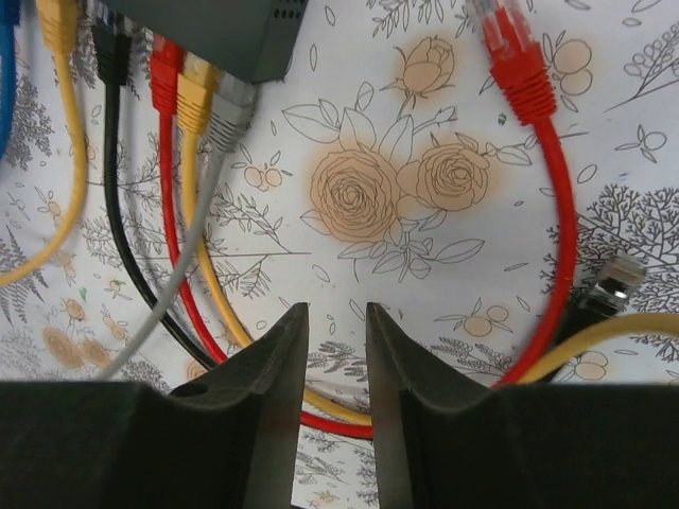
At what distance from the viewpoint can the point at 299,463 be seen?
0.906 ft

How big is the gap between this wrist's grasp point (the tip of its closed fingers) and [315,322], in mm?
67

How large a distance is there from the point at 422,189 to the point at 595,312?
0.078 metres

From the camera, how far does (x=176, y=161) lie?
0.200 m

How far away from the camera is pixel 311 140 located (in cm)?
17.0

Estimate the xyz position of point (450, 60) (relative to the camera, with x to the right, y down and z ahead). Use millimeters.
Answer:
(37, -67, 139)

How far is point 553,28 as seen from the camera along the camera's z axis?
0.409ft

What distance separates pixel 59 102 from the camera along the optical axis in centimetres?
21.2

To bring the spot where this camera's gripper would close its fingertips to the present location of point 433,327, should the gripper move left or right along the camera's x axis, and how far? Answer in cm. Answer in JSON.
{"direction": "right", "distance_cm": 4.4}

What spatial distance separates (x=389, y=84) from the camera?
0.490 ft

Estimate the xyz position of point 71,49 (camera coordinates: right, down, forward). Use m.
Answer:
(-0.123, -0.096, 0.189)

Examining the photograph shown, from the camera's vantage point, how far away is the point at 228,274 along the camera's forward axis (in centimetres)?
22.2

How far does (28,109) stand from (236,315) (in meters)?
0.158

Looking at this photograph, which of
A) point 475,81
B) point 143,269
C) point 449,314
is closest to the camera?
point 475,81

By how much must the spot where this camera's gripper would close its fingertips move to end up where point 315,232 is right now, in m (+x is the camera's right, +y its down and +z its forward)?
(-0.010, -0.031, 0.040)

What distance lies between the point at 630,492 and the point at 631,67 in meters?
0.135

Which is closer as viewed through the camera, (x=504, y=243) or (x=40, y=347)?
(x=504, y=243)

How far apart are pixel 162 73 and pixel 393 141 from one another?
95 mm

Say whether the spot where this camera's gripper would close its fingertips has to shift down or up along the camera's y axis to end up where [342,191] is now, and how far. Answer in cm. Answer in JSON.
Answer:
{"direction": "up", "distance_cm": 4.8}

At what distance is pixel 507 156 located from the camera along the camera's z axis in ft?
0.477

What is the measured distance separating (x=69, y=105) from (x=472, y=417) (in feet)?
0.784

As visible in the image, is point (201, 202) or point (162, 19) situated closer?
point (162, 19)

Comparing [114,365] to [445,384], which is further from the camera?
[114,365]

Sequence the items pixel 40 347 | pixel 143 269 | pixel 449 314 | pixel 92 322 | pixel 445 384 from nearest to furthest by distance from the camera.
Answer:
pixel 445 384 → pixel 449 314 → pixel 143 269 → pixel 92 322 → pixel 40 347

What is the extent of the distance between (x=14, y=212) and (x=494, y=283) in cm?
29.6

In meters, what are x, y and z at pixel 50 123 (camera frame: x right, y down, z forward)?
(-0.155, -0.073, 0.221)

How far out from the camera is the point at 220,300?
0.226 metres
